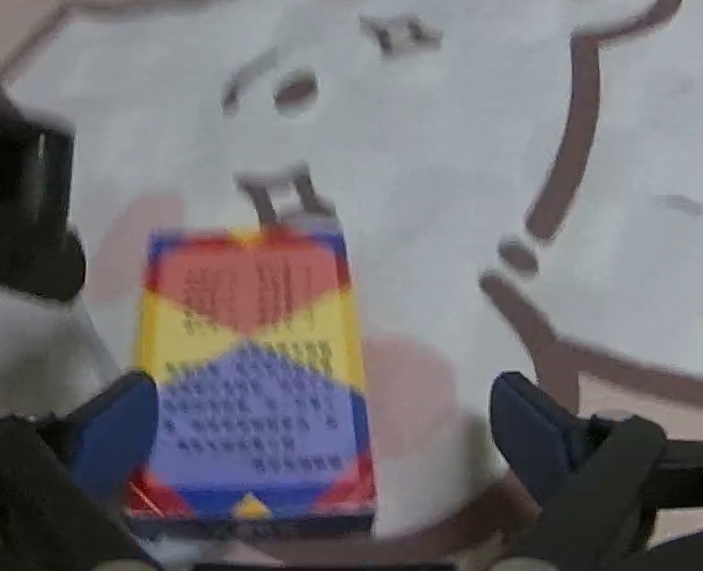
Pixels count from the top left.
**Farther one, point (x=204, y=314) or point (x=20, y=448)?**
My answer is point (x=204, y=314).

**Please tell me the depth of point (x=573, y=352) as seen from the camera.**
194 millimeters or so.

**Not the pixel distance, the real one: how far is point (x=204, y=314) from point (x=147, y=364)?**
21 millimeters

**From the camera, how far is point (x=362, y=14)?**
285 millimeters or so.

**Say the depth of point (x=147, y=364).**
Approximately 173 millimeters.

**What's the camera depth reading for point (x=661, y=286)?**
About 206 millimeters.

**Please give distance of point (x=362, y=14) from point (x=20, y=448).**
I'd say 253 millimeters.

